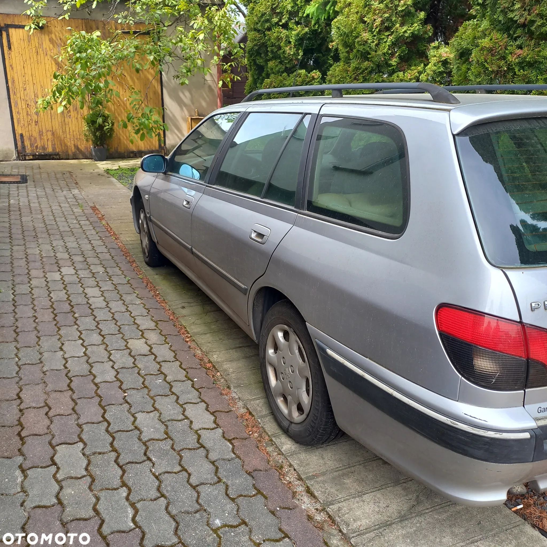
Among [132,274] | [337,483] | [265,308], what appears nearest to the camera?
[337,483]

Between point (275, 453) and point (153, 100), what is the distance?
1202 cm

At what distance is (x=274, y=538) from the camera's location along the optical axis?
2.22m

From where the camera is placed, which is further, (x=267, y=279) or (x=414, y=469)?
(x=267, y=279)

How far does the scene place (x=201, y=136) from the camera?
4324mm

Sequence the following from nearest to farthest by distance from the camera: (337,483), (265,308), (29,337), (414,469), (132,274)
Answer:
(414,469)
(337,483)
(265,308)
(29,337)
(132,274)

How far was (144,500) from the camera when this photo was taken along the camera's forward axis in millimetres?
2400

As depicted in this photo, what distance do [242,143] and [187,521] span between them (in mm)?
2385

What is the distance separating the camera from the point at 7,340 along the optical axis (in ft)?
12.8

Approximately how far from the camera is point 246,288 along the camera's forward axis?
124 inches

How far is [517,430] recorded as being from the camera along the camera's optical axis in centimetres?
174

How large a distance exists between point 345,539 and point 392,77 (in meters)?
5.61

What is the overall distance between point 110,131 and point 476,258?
1256 cm

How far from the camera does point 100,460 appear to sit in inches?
104

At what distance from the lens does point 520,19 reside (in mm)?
4590

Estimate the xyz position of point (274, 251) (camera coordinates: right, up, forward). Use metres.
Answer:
(0.01, 0.11, 2.77)

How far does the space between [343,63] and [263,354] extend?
521 centimetres

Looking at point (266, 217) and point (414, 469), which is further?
point (266, 217)

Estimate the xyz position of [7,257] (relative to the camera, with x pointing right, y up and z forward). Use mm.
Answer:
(-2963, 180, 5875)

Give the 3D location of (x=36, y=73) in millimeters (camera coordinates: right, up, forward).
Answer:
(-5430, 4579, 12102)

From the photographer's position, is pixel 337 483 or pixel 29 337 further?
pixel 29 337

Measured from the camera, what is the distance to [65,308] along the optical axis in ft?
14.9

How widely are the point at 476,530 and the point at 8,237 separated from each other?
20.7 ft
